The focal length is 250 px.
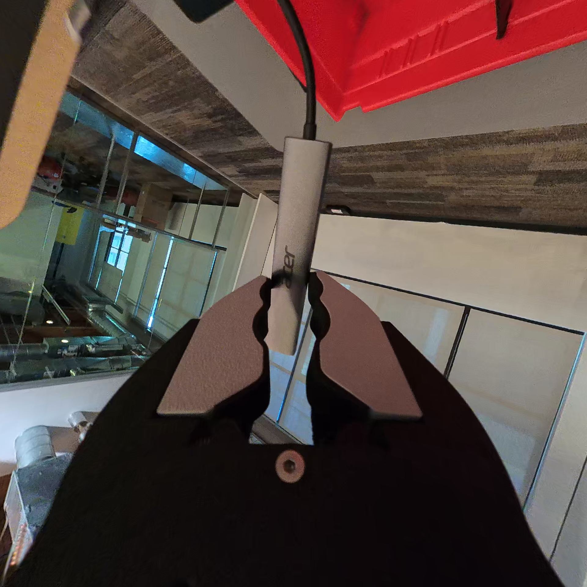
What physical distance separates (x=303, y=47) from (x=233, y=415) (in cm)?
14.8

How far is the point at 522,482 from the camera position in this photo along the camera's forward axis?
187.4 cm

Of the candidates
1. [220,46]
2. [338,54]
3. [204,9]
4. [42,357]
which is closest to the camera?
[338,54]

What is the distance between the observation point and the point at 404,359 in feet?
0.257

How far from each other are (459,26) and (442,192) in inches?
81.96

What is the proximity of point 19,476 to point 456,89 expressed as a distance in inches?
111.78

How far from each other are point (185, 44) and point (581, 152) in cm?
181.4

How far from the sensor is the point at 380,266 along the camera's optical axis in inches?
103.46

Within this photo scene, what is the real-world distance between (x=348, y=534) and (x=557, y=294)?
268.9 cm

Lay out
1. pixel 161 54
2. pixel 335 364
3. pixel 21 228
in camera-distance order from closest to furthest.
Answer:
pixel 335 364, pixel 161 54, pixel 21 228

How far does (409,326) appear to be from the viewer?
2.447 meters

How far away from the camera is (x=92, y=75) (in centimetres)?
172.6

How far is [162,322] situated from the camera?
16.249 ft

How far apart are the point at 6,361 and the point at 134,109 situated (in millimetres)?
3270

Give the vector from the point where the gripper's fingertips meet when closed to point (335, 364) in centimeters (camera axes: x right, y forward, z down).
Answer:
(1.4, -6.8, 3.0)

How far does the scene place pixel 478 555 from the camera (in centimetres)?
3.9

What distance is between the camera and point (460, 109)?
338mm

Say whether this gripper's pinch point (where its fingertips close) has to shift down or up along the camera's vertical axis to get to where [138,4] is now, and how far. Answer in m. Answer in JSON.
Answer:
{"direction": "up", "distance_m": 0.368}

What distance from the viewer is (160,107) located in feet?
6.196

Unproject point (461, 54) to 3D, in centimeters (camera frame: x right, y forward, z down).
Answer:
(13.3, 19.5, -19.0)

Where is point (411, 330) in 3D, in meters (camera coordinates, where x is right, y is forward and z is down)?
(1.167, 2.432, 0.367)

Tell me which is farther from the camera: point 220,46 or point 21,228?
point 21,228

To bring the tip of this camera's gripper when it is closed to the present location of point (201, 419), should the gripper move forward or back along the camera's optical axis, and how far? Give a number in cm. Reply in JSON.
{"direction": "back", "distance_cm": 8.2}

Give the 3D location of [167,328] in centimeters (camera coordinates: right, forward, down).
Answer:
(-247.6, 483.6, 68.7)

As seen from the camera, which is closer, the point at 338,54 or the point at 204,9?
the point at 338,54

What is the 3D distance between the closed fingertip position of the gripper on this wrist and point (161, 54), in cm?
193.3
